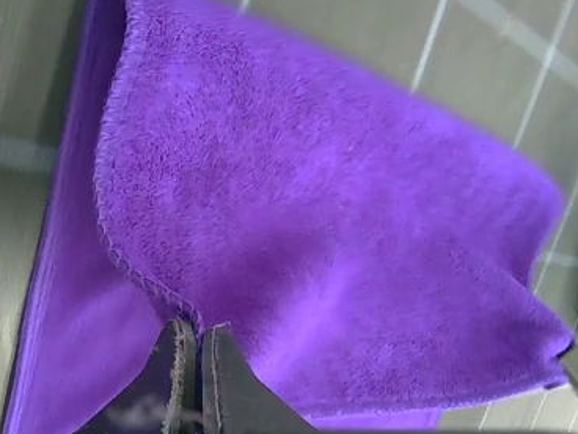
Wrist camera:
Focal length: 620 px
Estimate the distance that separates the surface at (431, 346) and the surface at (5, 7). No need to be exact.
Roughly 21 cm
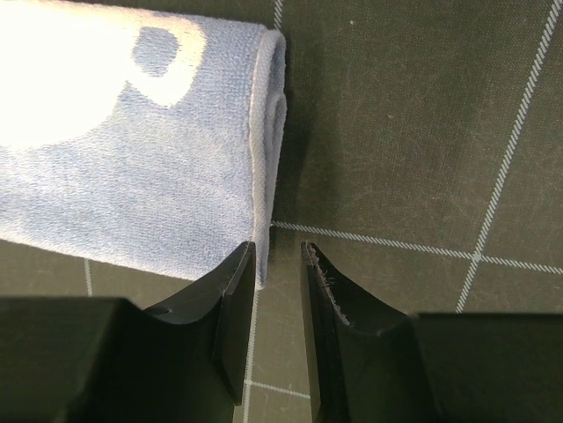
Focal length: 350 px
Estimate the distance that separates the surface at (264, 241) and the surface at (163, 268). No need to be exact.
Roughly 6 cm
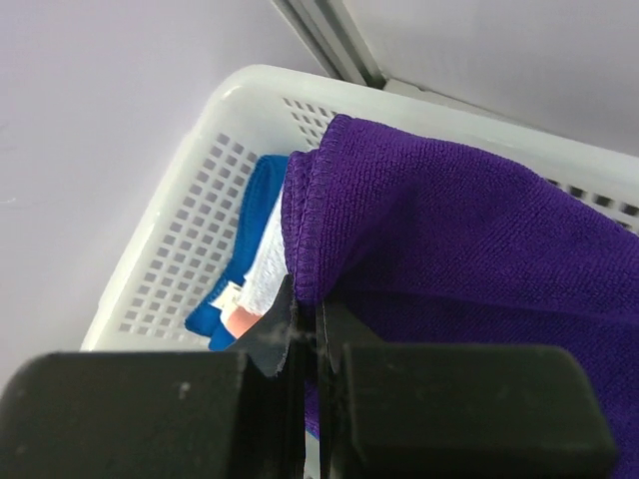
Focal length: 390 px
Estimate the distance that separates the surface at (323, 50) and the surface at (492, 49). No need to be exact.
Roughly 14 cm
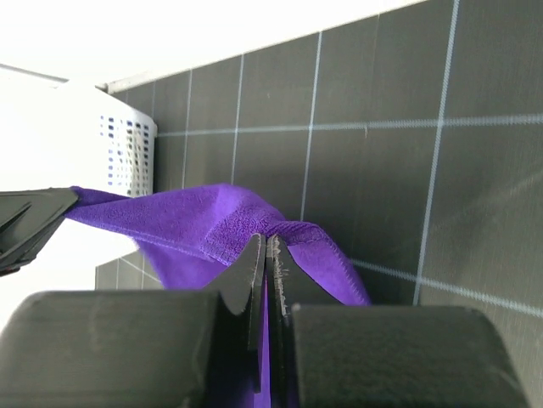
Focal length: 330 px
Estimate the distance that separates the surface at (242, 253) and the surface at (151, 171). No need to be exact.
Roughly 41 cm
